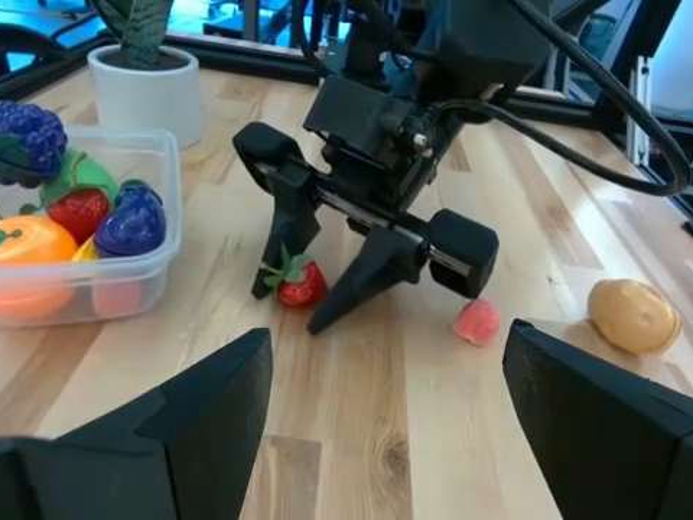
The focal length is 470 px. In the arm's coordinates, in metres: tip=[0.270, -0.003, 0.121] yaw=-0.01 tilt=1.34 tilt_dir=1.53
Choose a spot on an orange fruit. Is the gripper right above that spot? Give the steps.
Orange fruit: pixel (18, 241)
Where the gripper would land: below the image
Error right in the image ~ -0.169 m
Error up in the image ~ 0.124 m
Image right, in the arm's axes = (cos(yaw), sin(yaw)) = (cos(-0.01), sin(-0.01)) = (1.000, -0.010)
Image up, in the arm's axes = (-sin(yaw), cos(yaw)) = (0.010, 1.000)
Move = error right * image right + error up * image up = -0.169 * (1.000, -0.010) + 0.124 * (0.010, 1.000) = (-0.168, 0.126) m
Goal = tip + move = (0.270, -0.003) + (-0.168, 0.126) = (0.102, 0.123) m
Length of the move = sqrt((-0.168)**2 + 0.126**2) = 0.210 m
Lined up (within 0.02 m)? 0.210 >= 0.02, so no
